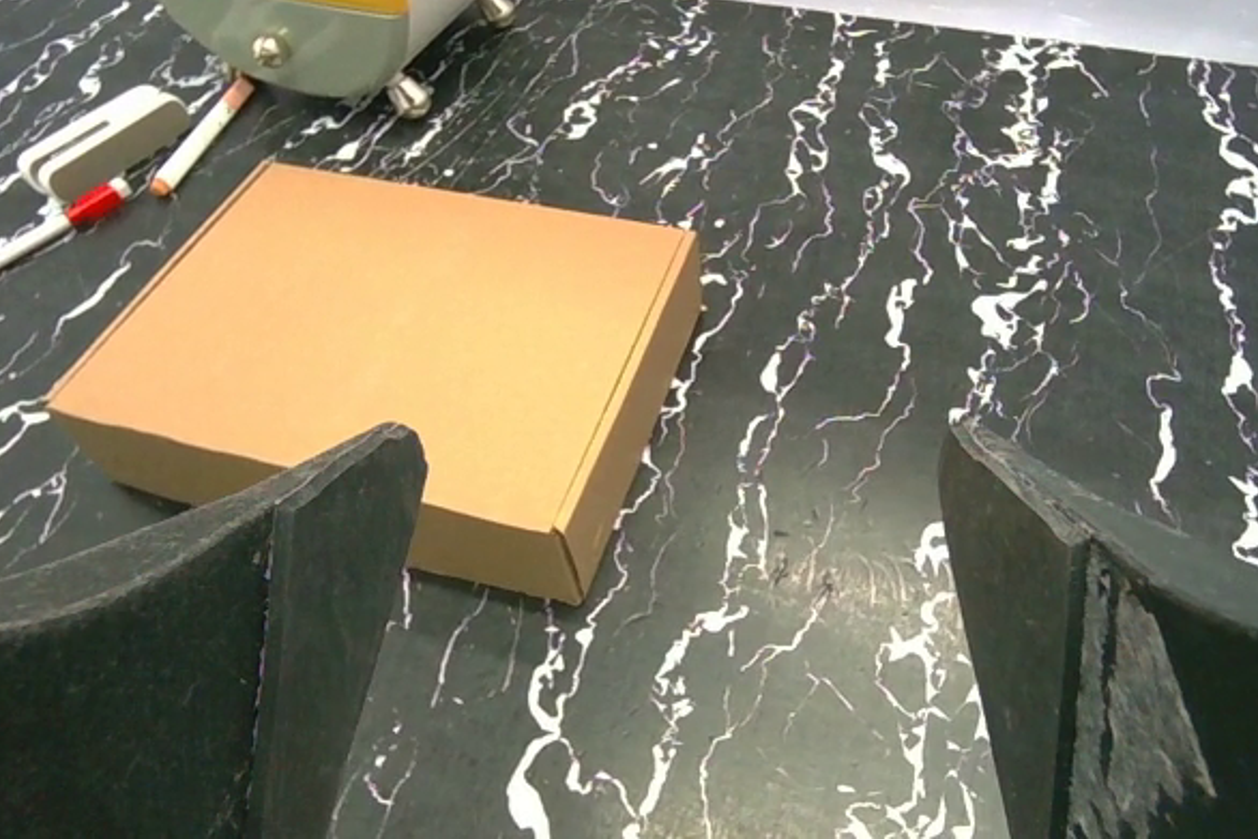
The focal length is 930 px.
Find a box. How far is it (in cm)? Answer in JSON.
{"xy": [363, 303], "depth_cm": 45.3}
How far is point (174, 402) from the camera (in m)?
0.417
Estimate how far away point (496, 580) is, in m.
0.411
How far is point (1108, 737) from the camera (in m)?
0.088
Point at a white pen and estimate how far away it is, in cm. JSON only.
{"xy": [207, 131], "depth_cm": 64.2}
